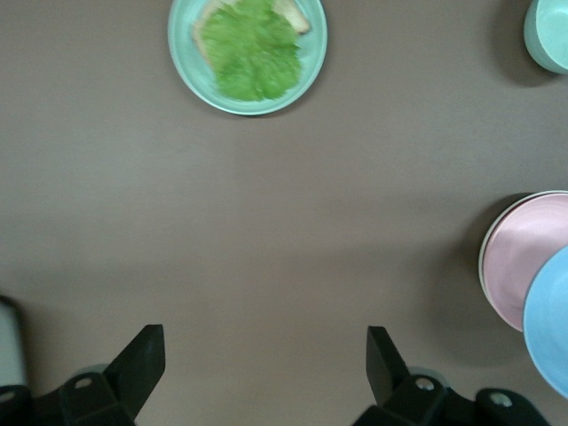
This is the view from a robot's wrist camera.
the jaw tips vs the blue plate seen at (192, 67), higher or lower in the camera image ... lower
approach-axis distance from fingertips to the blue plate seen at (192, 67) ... 30.1 cm
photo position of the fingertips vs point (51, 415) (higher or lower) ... higher
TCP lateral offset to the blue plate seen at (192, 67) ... 11.3 cm left
